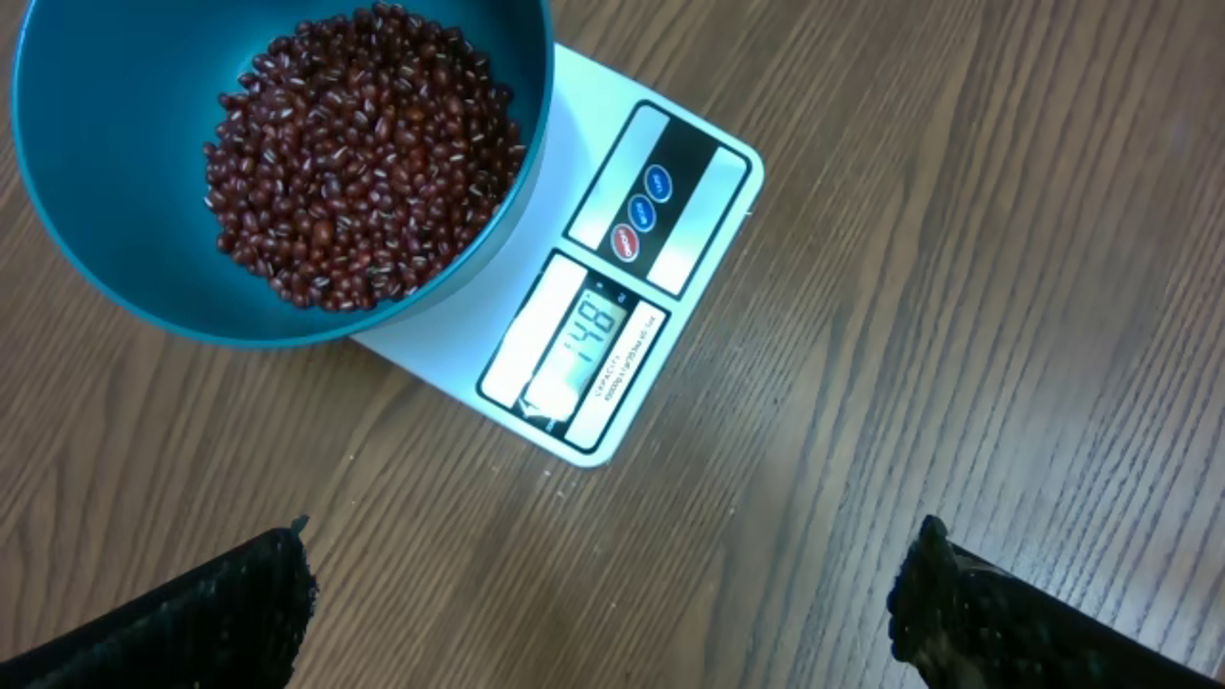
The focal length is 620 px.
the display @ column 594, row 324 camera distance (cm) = 25.4
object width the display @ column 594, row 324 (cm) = 1.9
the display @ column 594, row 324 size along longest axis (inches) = 2.1
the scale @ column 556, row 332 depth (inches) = 10.0
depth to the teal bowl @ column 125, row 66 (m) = 0.213
